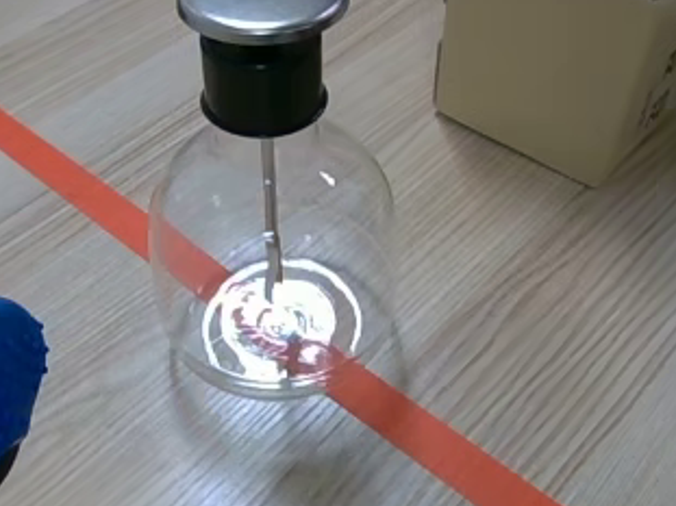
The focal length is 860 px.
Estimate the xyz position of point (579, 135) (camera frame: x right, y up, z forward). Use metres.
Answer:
(0.111, 0.054, 0.401)

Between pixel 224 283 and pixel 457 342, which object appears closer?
pixel 224 283

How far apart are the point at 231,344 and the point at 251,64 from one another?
108 mm

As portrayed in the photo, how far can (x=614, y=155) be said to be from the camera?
400mm

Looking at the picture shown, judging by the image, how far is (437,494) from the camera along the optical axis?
30.5cm

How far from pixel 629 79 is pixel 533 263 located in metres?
0.087

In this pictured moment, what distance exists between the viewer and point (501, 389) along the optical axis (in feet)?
1.099

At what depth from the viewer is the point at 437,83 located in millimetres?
441

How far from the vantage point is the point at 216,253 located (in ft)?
0.942

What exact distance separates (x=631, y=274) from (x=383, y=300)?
4.61 inches

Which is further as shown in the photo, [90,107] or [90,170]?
[90,107]

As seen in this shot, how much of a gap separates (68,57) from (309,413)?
0.281 meters

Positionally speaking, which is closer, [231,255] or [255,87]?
[255,87]

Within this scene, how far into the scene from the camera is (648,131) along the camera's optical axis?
0.426 meters

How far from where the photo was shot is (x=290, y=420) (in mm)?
326

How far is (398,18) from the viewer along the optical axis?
51.3 cm

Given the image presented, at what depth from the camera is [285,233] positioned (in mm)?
285

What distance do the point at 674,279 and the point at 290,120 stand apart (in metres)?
0.201

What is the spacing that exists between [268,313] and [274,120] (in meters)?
0.073

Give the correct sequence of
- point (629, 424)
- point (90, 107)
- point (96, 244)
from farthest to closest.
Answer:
point (90, 107) → point (96, 244) → point (629, 424)

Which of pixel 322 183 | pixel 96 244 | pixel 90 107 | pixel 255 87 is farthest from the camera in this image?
pixel 90 107

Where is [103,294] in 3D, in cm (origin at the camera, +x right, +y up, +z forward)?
(-10.3, -1.8, 37.1)

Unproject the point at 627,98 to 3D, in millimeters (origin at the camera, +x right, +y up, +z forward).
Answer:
(124, 66, 374)
